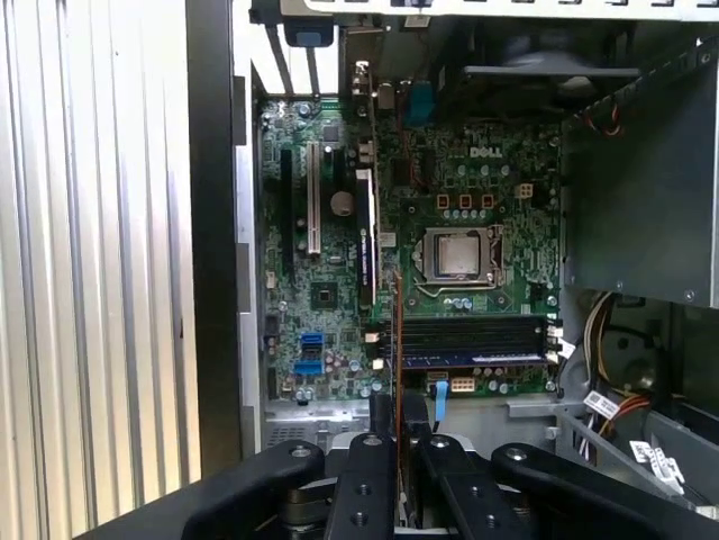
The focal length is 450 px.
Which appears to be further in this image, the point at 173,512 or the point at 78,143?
the point at 78,143

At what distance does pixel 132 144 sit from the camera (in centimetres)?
35.8

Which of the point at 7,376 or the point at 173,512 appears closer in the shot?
the point at 173,512

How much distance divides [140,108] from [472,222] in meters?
0.285

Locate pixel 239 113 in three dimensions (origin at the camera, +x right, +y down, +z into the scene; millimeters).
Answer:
(-55, -73, 201)

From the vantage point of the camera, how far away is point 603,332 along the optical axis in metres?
0.378

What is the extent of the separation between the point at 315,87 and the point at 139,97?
146 mm

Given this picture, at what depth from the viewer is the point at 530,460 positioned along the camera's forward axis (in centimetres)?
10.5

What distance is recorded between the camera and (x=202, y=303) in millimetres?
202

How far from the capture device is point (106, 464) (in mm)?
380

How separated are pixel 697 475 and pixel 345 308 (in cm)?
26.7

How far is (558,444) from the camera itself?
382 mm

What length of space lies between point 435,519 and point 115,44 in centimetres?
40.8

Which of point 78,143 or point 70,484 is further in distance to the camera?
point 70,484

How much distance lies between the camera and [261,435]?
0.220 meters

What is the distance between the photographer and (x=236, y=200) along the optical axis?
0.665 feet

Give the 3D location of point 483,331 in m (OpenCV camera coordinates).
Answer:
(0.102, 0.047, 0.366)
